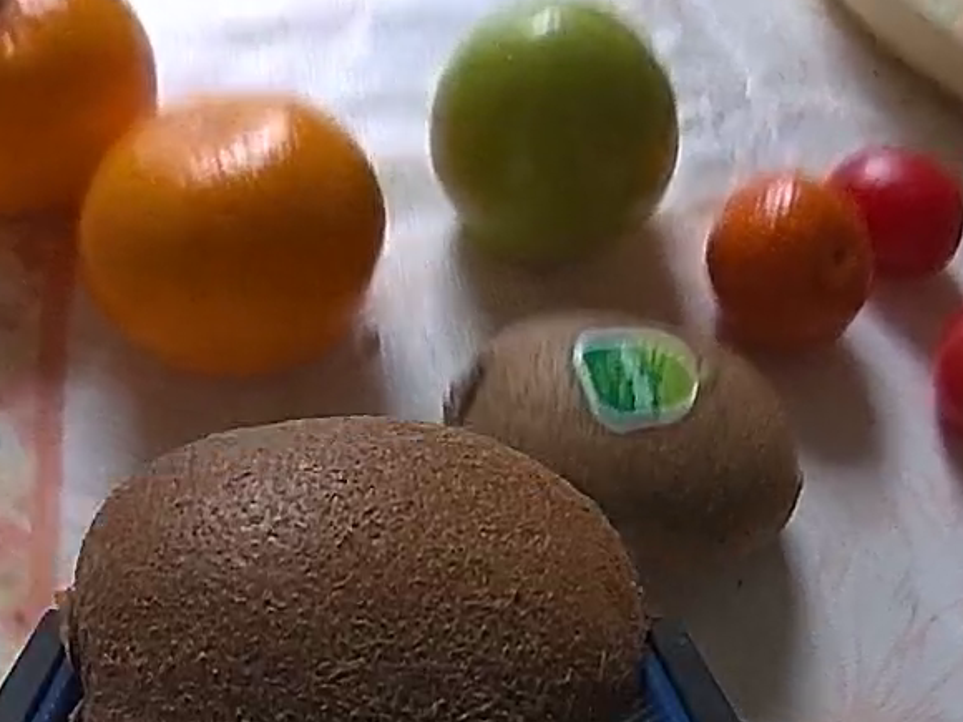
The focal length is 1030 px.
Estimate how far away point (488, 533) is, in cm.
9.3
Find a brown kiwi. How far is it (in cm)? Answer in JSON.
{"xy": [356, 643], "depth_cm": 8.7}
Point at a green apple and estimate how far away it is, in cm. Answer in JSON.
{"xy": [550, 133], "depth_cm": 19.3}
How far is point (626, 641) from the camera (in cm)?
9.9
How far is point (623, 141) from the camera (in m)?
0.195
